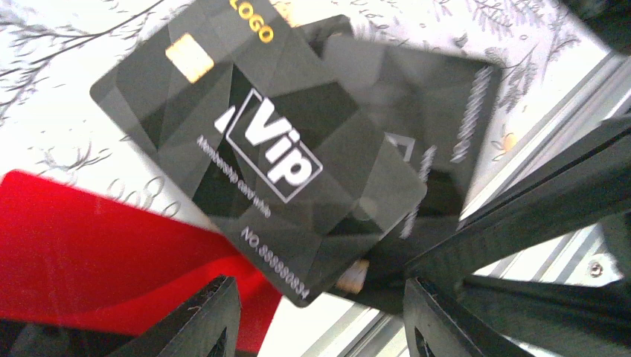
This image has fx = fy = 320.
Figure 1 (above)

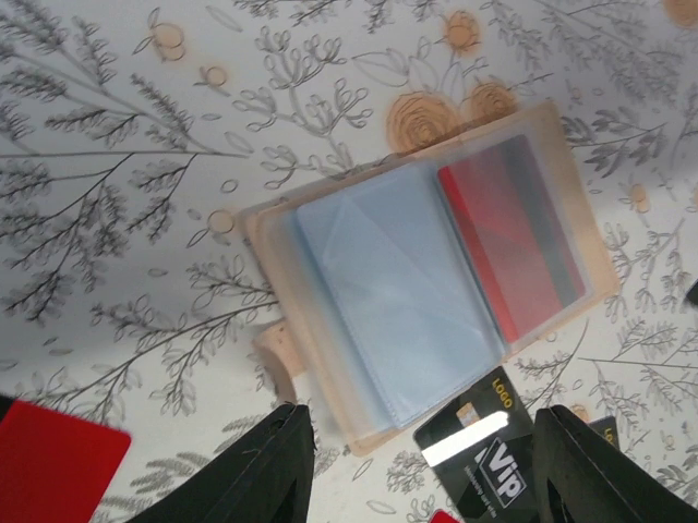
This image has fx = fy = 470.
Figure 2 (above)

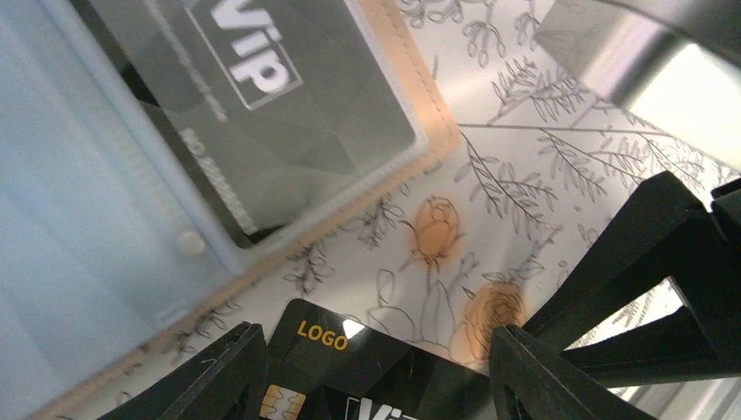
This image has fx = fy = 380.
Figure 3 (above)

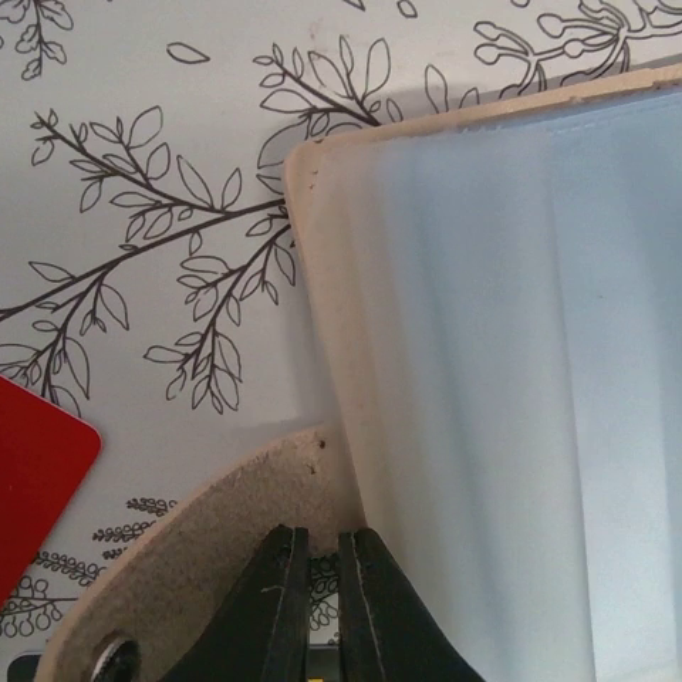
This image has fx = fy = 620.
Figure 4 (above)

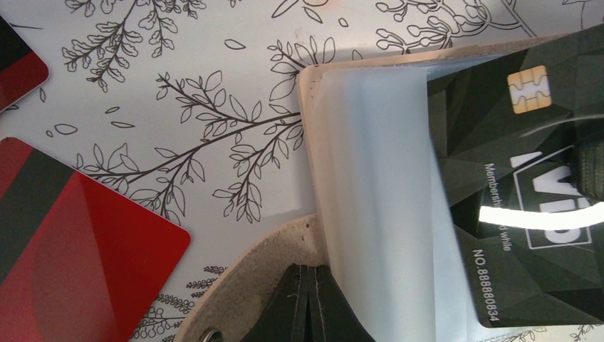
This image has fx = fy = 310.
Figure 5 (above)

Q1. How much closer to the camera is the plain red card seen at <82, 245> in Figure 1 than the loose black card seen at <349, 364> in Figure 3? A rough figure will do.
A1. 2 cm.

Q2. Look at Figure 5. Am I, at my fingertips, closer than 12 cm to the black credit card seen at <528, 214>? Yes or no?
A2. Yes.

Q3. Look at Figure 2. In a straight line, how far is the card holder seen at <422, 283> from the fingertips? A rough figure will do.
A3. Approximately 10 cm.

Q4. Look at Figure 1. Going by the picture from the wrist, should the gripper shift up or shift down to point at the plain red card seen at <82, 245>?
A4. Up.

